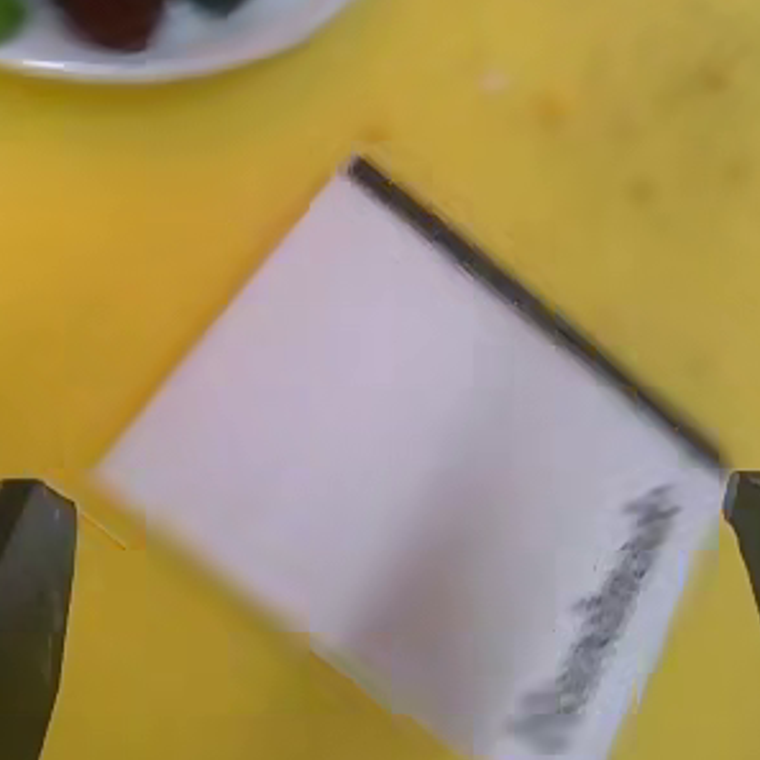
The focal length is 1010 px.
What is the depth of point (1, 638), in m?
0.08
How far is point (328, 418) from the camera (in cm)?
15.7
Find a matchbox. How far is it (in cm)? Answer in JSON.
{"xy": [418, 484], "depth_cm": 15.9}
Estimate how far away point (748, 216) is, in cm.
20.4
